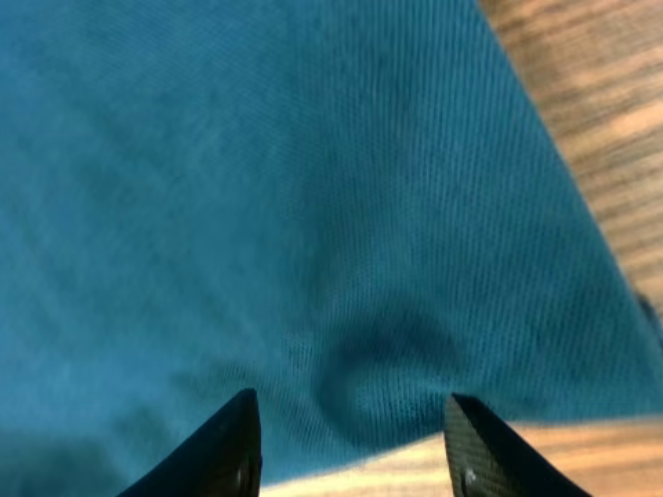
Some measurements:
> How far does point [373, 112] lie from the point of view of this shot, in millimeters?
Depth: 77 mm.
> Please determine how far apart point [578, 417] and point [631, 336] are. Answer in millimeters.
Best guess: 22 mm.
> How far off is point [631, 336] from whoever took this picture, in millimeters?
The depth is 80 mm.
